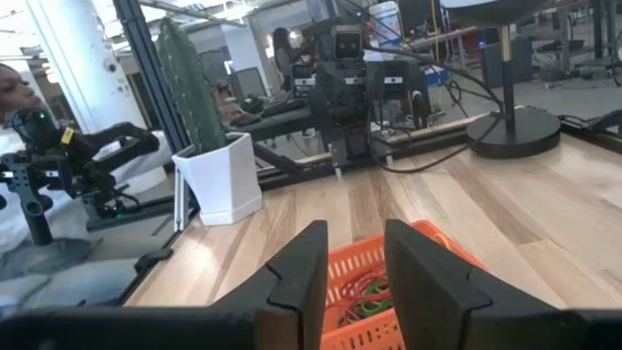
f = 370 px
estimated depth of the basket seen at (357, 305) (centimetres): 36
the spot at pixel (613, 87) or the spot at pixel (101, 101) farther away: spot at pixel (101, 101)
the spot at pixel (614, 198) depth from viewpoint (centimetres): 42
the spot at pixel (227, 34) depth from viewpoint (centimetres): 430
the spot at pixel (207, 238) depth estimate (centimetres): 63
measured depth of the spot at pixel (90, 99) (centimetres): 373
sensor-to-spot at pixel (265, 104) distance (centimetres): 145
